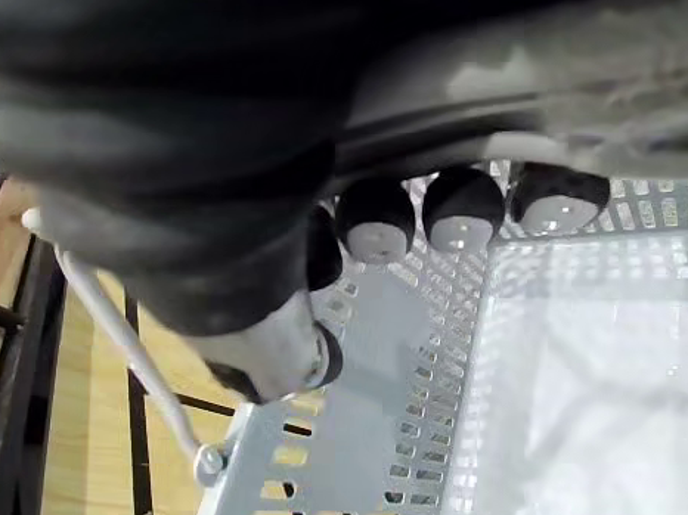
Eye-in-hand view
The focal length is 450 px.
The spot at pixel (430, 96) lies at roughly 69 mm from the camera.
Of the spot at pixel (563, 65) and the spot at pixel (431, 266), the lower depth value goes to the spot at pixel (563, 65).
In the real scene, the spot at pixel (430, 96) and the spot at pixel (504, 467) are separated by 294 mm, point to point.
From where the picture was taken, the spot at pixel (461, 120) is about 73 mm away.
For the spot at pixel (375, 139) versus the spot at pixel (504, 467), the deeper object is the spot at pixel (504, 467).
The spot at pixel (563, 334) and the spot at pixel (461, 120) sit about 285 mm from each other.
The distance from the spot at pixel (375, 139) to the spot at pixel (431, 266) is 239 mm.
